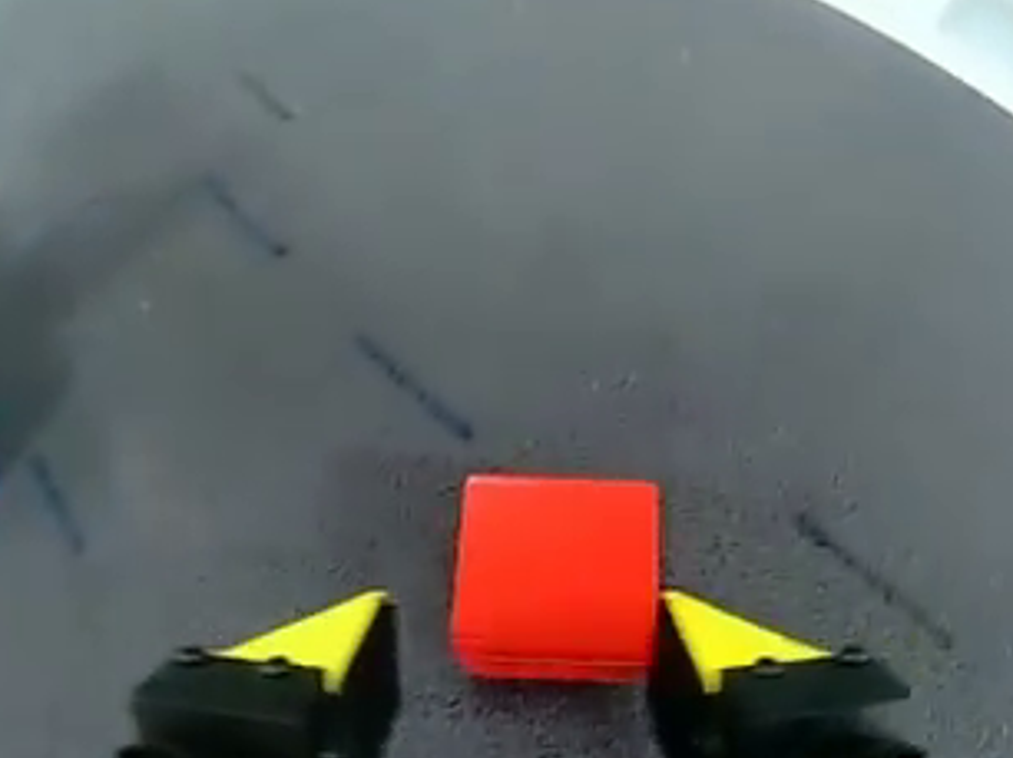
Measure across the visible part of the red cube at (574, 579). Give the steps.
True size ≈ 3.0 cm
Endpoints: (455, 579), (657, 579)
Apparent size = 657 - 455 = 202 px
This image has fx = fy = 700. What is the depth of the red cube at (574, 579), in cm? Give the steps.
Depth = focal length · true size / apparent size = 700 · 3.0 / 202 = 10.4 cm
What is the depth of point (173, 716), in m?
0.064
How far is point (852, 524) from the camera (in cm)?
13.3
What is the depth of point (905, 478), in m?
0.138
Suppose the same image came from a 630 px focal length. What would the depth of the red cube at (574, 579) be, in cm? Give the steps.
Depth = focal length · true size / apparent size = 630 · 3.0 / 202 = 9.4 cm
